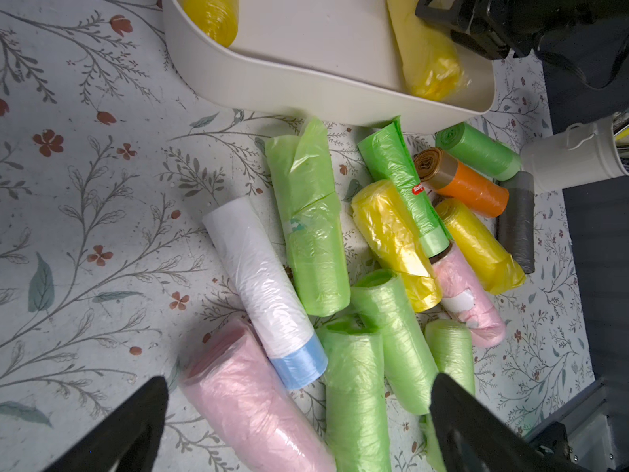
The fingertips would draw even with the yellow roll located at column 383, row 218 after a forward move of 7.0 inches.
The horizontal offset in the image from the tool tip to the yellow roll located at column 383, row 218 is 3.3 inches right.
The fingertips would draw even with the whole grey roll located at column 515, row 225 after a forward move of 11.7 inches.
The forward distance from the fingertips along the tool axis to the pink roll located at column 232, row 387 is 2.2 inches.
